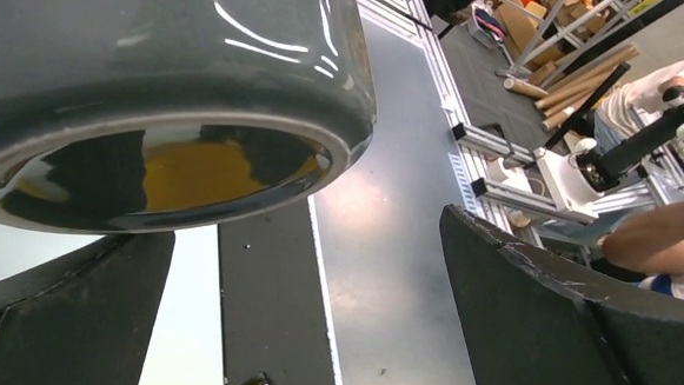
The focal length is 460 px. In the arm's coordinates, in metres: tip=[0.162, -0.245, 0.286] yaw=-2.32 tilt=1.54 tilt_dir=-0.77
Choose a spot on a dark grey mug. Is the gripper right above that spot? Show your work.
Dark grey mug: pixel (148, 57)
Spot straight below the gripper: (88, 382)
Offset right in the image: about -0.068 m (measured in the arm's xy plane; from this camera angle, the point appears right of the landing spot)
Offset up in the image: about -0.032 m (measured in the arm's xy plane; from this camera angle, the point appears above the landing spot)
Image right, in the arm's axes = (cos(yaw), sin(yaw)) = (cos(-2.32), sin(-2.32)) = (-0.681, -0.732)
Image up, in the arm's axes = (-sin(yaw), cos(yaw)) = (0.732, -0.681)
Move = offset right * image right + offset up * image up = -0.068 * (-0.681, -0.732) + (-0.032) * (0.732, -0.681) = (0.023, 0.072) m
Goal = tip + move = (0.162, -0.245) + (0.023, 0.072) = (0.185, -0.173) m
Distance to move = sqrt(0.023^2 + 0.072^2) = 0.076 m
Lined up (within 0.02 m)? 0.076 >= 0.02, so no
